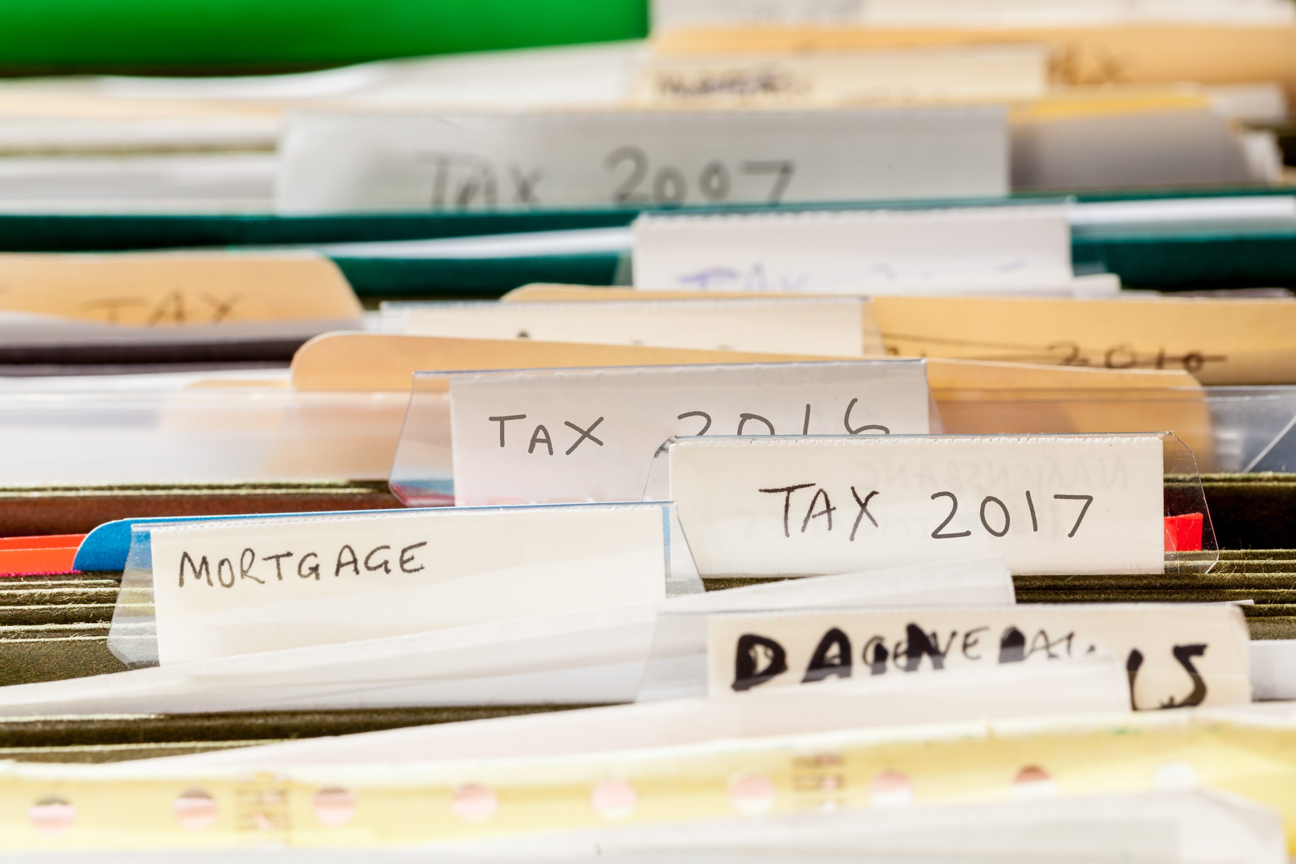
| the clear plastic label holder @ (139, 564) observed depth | 0.165 meters. |
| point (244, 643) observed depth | 0.167 meters. |
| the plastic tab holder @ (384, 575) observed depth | 0.166 meters. |
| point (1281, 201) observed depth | 0.213 meters. |
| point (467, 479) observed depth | 0.178 meters. |
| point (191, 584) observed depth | 0.165 meters. |
